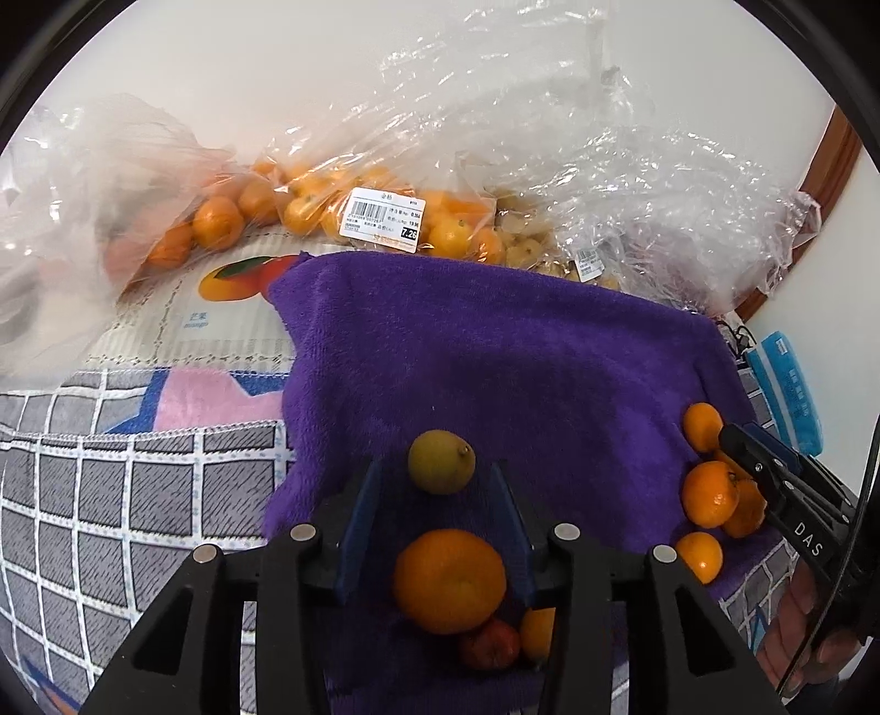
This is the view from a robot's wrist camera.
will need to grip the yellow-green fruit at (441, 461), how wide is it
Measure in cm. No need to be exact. I'd say 3 cm.
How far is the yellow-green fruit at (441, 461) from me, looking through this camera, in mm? That's 125 mm.
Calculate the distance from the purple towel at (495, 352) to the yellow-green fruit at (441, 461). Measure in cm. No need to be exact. I'd say 8 cm.
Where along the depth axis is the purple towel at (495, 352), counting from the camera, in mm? Looks like 188 mm.
